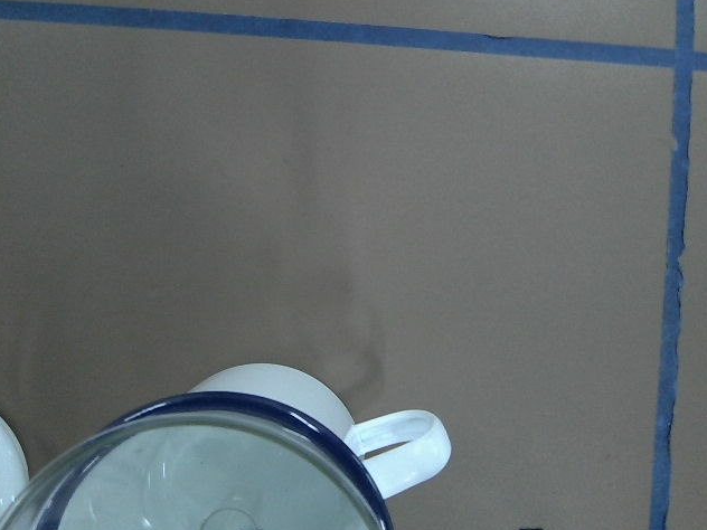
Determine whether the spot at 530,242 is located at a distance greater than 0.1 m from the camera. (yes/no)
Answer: Yes
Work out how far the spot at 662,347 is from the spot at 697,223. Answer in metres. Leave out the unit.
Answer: 0.065
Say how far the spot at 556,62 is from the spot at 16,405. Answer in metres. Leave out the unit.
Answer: 0.317
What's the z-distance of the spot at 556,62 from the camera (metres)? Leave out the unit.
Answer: 0.261
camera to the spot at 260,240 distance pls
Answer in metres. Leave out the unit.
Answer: 0.256
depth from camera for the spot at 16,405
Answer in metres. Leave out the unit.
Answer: 0.252
